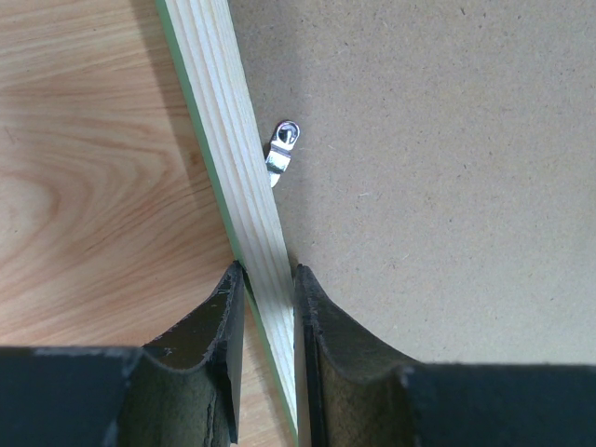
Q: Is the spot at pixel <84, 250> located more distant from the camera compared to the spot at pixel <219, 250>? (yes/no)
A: No.
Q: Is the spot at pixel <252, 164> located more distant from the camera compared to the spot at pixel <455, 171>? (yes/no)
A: No.
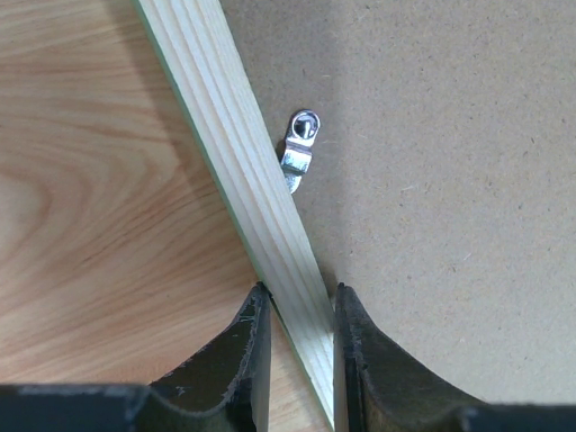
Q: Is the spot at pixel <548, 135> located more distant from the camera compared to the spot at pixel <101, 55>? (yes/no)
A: Yes.
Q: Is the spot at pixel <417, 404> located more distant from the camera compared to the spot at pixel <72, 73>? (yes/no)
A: No.
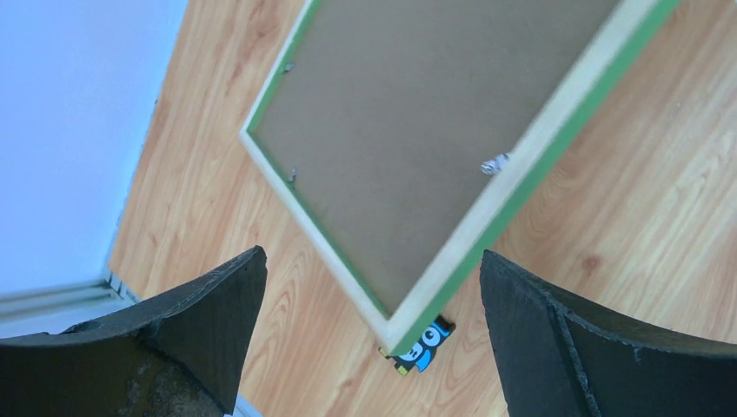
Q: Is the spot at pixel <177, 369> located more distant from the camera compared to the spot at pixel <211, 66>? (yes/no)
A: No.
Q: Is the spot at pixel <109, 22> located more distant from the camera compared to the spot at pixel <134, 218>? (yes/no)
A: No.
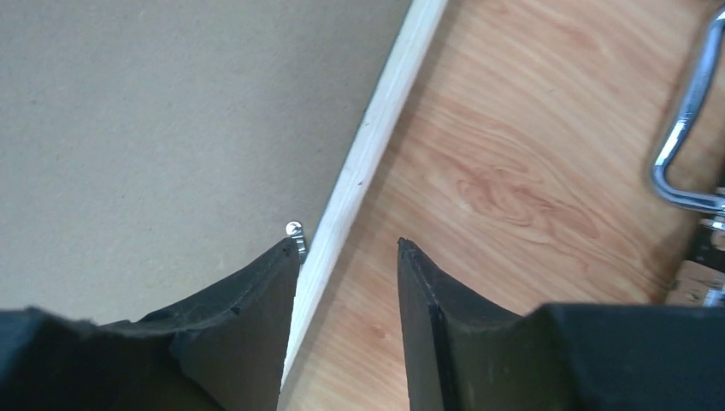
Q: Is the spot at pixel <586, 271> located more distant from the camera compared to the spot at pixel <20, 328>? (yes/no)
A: Yes.
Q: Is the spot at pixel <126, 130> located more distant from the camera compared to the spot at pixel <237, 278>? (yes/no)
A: Yes.
